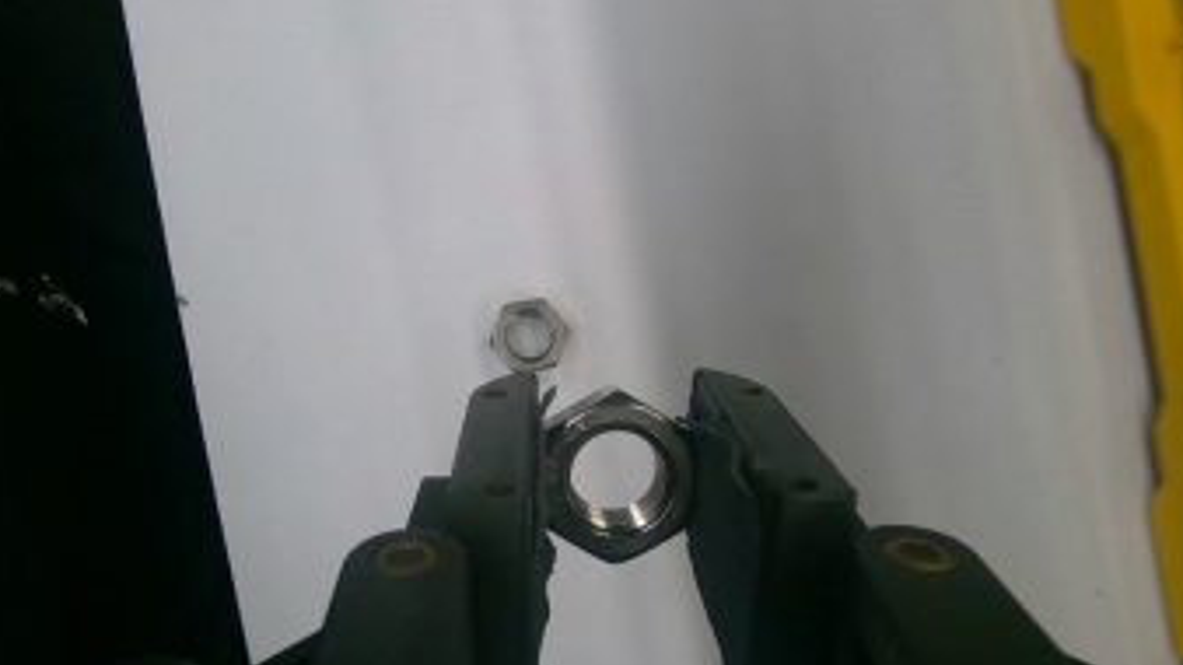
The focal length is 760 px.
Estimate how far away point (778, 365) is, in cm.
23.3
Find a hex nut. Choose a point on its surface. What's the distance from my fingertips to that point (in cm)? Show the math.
Where the fingertips would meet: at (608, 429), depth ≈ 11.2 cm
Hex nut: at (526, 309), depth ≈ 22.5 cm
Forward = object depth − fingertip depth = 22.5 − 11.2 = 11.3 cm
Right of the fingertips ≈ -1.5 cm
Down from the fingertips ≈ -2.9 cm
Distance = √(forward² + right² + down²) = √(11.3² + (-1.5)² + (-2.9)²) = 11.8 cm
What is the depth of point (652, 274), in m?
0.232
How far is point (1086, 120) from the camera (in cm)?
23.4
